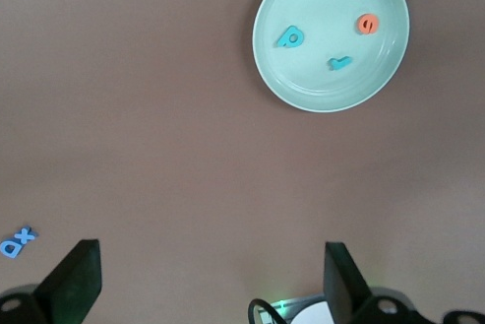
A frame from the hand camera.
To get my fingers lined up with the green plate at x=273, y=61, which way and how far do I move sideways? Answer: Just about 57 mm to the right.
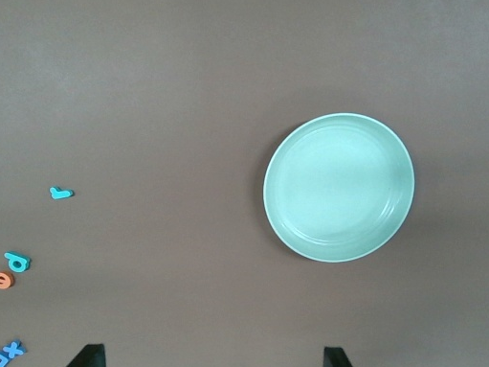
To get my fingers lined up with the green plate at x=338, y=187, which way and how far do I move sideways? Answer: Just about 144 mm to the right.
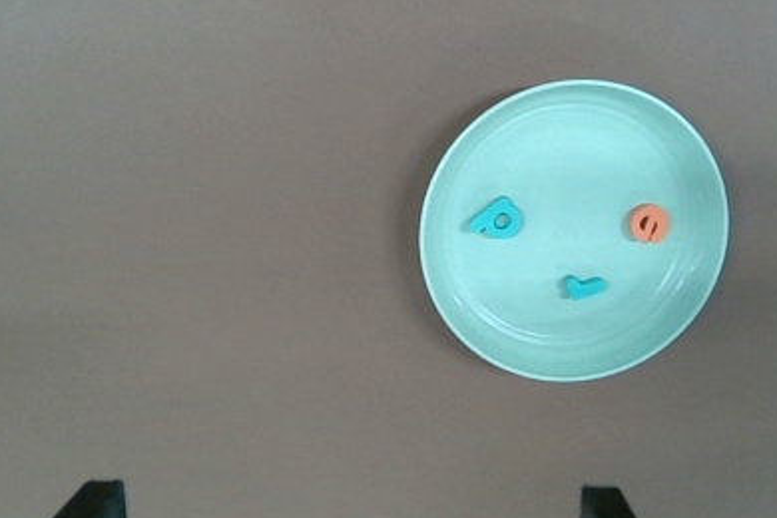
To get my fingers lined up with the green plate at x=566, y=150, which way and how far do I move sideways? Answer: Just about 114 mm to the right.
